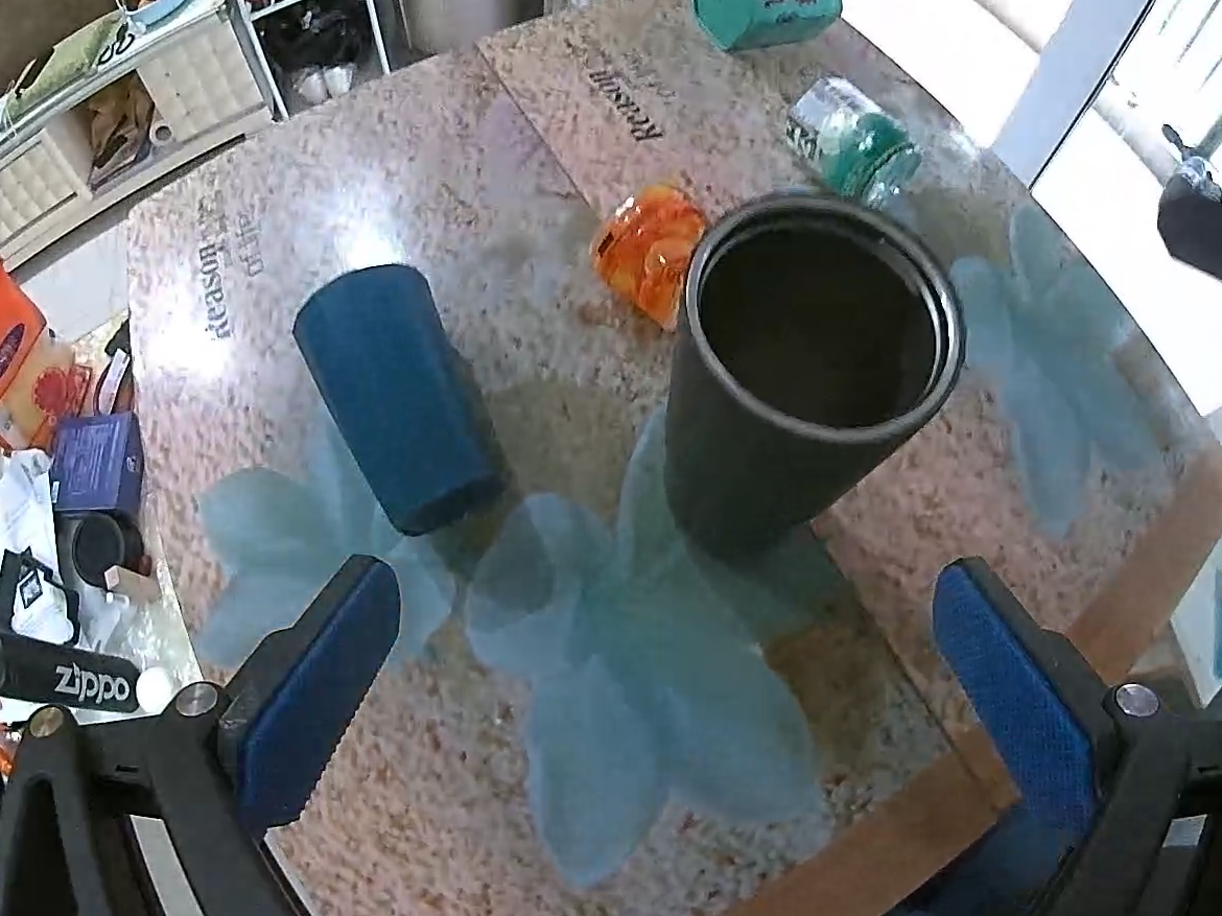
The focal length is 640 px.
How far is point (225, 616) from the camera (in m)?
0.257
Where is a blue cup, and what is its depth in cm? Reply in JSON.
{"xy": [393, 395], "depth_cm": 26.0}
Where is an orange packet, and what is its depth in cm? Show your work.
Pixel: (649, 254)
Edges: (626, 305), (667, 184)
Size in pixels = sqrt((667 - 626)**2 + (305 - 184)**2) = 128 px
True size ~ 6.5 cm
Distance from the camera = focal length * true size / size in pixels = 640 * 6.5 / 128 = 32.5 cm
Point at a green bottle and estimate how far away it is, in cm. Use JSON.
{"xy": [855, 144], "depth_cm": 36.3}
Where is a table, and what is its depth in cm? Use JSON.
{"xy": [398, 844], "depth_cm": 22.2}
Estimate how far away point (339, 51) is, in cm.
136.4
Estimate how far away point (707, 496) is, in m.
0.234
